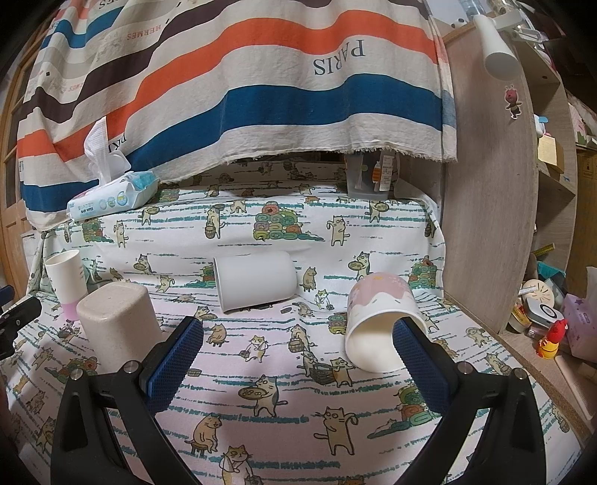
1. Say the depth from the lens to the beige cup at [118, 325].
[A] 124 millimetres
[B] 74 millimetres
[A]
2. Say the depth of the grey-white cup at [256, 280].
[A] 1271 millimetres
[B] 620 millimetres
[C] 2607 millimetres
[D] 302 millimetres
[D]
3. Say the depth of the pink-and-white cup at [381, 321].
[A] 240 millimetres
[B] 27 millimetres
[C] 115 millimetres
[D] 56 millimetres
[A]
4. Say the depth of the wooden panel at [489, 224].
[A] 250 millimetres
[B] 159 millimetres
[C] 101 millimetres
[A]
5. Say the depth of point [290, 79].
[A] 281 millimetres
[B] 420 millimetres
[A]
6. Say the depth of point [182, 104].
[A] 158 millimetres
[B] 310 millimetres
[B]
